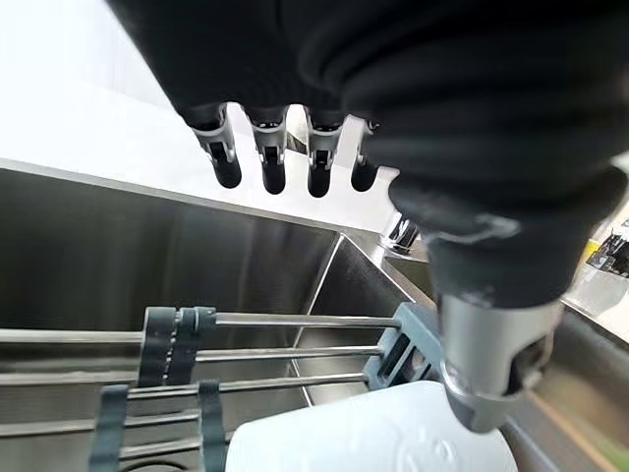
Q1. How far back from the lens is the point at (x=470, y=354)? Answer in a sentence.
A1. I'd estimate 73 mm.

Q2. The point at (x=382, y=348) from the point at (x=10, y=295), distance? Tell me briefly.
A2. Straight line: 328 mm.

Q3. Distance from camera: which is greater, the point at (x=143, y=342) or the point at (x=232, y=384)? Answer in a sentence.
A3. The point at (x=232, y=384) sits farther back.

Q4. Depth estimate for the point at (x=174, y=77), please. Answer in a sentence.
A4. The depth is 79 mm.

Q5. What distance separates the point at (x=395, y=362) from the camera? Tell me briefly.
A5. Depth: 253 mm.

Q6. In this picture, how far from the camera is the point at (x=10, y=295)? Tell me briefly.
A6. Estimated at 266 mm.

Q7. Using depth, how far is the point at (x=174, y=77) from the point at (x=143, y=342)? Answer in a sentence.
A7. I get 138 mm.

